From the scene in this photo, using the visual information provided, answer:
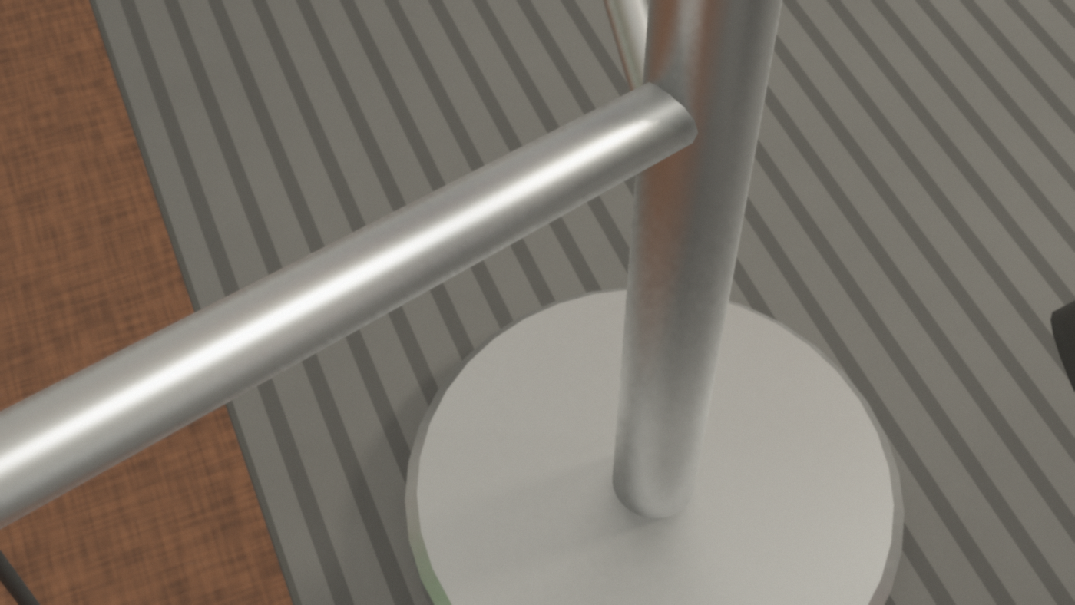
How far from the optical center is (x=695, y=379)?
27.5 cm

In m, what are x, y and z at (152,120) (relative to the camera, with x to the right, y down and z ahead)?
(-0.114, -0.054, 0.414)

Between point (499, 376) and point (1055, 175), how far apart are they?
0.175 metres

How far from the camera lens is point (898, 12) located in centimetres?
43.8

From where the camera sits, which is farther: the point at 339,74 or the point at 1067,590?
the point at 339,74

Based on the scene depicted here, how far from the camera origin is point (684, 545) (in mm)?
318

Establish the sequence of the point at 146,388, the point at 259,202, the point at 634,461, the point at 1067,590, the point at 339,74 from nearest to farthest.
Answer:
the point at 146,388 < the point at 634,461 < the point at 1067,590 < the point at 259,202 < the point at 339,74

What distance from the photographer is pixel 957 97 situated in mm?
417

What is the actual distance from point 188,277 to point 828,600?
18.8 centimetres

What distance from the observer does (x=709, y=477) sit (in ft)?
1.075

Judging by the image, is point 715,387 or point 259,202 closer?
point 715,387

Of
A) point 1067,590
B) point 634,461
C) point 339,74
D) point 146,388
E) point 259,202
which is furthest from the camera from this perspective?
point 339,74

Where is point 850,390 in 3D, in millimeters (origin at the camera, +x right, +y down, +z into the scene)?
(76, 21, 341)

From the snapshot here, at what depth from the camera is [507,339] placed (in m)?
0.351

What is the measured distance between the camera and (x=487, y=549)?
0.318 metres

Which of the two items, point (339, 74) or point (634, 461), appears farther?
point (339, 74)

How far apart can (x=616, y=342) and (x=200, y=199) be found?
130 mm

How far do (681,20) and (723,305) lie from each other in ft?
0.245

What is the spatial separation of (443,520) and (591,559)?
3.5 cm

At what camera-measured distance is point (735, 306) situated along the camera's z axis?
35.6 centimetres

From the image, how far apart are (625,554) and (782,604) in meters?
0.036

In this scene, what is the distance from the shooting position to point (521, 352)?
34.8cm

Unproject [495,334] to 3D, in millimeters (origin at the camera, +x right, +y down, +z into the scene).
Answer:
(-11, 8, 354)
